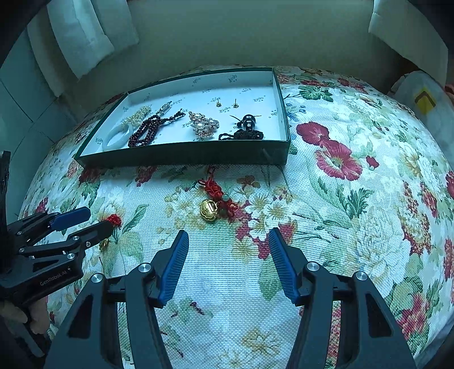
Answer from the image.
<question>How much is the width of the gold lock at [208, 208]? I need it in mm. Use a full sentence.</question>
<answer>In reality, the gold lock at [208, 208] is 17 millimeters wide.</answer>
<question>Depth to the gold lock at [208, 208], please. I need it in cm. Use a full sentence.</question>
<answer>The camera sees the gold lock at [208, 208] at a depth of 15.5 centimeters.</answer>
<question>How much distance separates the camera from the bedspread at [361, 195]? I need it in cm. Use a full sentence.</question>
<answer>Measured from the camera, the bedspread at [361, 195] is 14.4 centimeters away.</answer>
